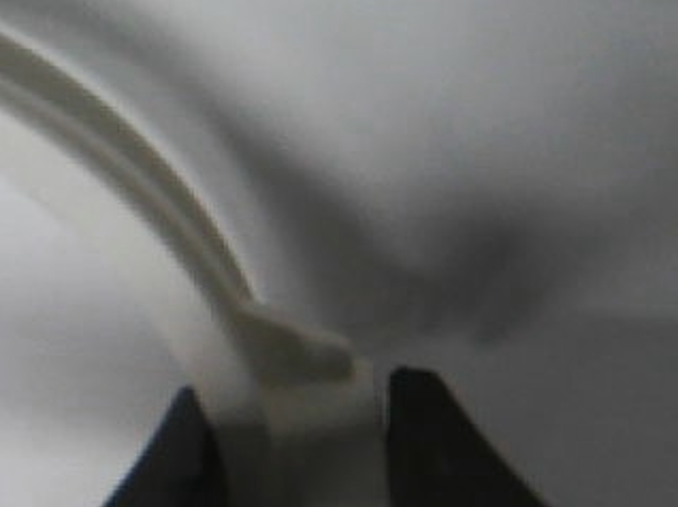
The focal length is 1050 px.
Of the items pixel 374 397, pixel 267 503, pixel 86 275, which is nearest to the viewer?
pixel 267 503

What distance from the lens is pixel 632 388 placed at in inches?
5.37

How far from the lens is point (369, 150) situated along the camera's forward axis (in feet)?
0.407

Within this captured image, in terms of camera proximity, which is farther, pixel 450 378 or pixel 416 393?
pixel 450 378

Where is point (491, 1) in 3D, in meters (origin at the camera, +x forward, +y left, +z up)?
(0.115, -0.017, 0.028)

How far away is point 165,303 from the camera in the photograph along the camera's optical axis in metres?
0.103

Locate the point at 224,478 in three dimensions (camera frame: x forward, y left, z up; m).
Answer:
(0.095, 0.010, -0.020)

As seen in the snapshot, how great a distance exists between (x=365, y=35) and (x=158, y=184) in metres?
0.029

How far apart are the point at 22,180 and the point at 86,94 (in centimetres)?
2.2

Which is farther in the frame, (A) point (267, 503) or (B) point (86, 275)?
(B) point (86, 275)

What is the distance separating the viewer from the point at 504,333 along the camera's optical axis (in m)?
0.134

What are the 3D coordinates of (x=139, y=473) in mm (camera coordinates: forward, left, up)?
(92, 17, -19)

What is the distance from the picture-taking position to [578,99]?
0.120 meters

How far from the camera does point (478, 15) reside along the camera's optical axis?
116 millimetres

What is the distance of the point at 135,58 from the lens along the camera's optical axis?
0.395ft

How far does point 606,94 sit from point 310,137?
0.112 ft

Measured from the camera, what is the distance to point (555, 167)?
124mm

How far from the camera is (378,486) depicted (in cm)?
9.1

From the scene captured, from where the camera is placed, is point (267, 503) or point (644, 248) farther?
point (644, 248)

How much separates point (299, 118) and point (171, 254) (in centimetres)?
2.8

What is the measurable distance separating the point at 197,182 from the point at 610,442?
0.207 feet

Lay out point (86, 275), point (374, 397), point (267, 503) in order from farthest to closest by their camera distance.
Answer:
point (86, 275) > point (374, 397) > point (267, 503)

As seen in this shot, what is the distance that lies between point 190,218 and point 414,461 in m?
0.040
